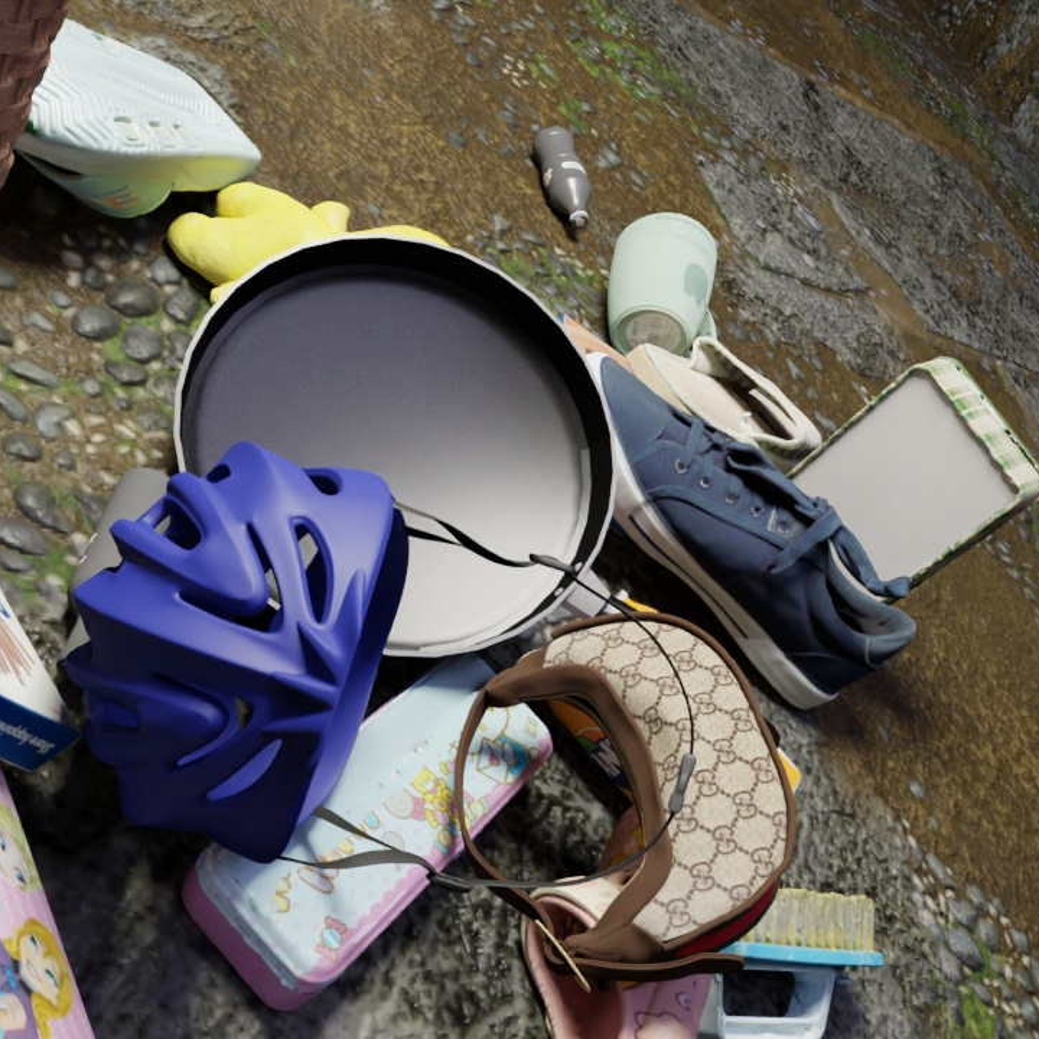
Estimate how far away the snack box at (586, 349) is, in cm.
90.8
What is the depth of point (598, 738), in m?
0.677
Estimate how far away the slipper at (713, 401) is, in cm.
98.6
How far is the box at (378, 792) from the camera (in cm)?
59.6
